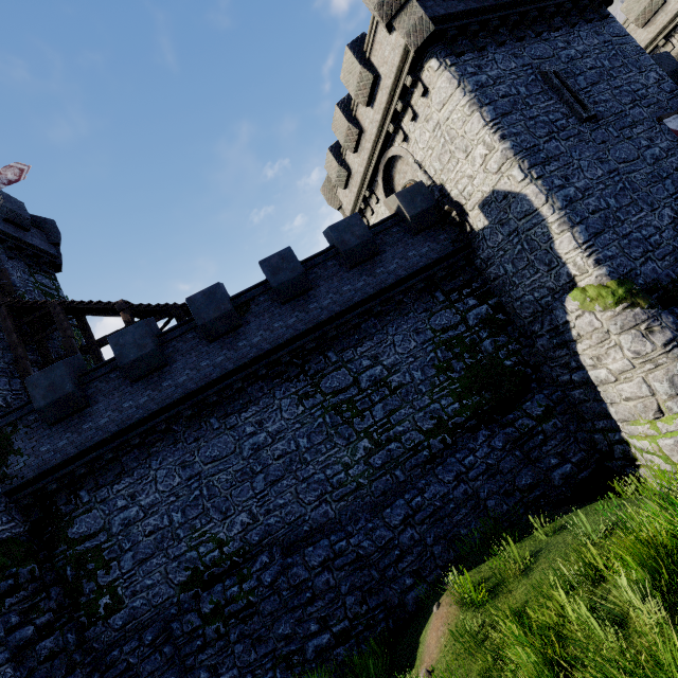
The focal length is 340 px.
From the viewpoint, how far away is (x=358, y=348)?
521 inches

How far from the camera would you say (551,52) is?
12734 mm

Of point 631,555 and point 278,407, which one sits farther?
point 278,407

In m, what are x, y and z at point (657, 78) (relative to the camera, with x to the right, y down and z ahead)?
(12.65, -10.33, 13.47)

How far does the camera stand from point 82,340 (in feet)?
63.0

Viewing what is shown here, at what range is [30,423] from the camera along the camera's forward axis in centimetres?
1188

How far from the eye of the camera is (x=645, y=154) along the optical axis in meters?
12.0

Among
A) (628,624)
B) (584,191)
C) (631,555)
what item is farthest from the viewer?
(584,191)

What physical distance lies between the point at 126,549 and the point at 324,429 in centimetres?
781

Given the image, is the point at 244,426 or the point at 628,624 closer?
the point at 628,624

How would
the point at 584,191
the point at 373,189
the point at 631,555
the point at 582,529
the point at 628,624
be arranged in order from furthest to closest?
the point at 373,189 → the point at 584,191 → the point at 582,529 → the point at 631,555 → the point at 628,624

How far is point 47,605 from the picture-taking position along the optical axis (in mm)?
10500

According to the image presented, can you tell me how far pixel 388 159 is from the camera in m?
15.9

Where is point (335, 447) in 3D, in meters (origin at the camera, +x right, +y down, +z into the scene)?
(-0.14, 3.99, 12.45)

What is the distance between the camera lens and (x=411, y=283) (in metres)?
13.4

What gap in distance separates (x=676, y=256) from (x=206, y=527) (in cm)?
1790

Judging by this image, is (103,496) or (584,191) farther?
(103,496)

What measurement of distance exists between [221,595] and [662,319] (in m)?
15.5

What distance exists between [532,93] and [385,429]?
1298 cm

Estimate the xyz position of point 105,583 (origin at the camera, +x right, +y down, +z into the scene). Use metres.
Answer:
(-7.83, 8.19, 11.37)

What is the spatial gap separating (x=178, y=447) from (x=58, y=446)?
155 inches

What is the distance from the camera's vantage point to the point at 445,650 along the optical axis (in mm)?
7344

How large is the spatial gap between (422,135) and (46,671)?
2117cm
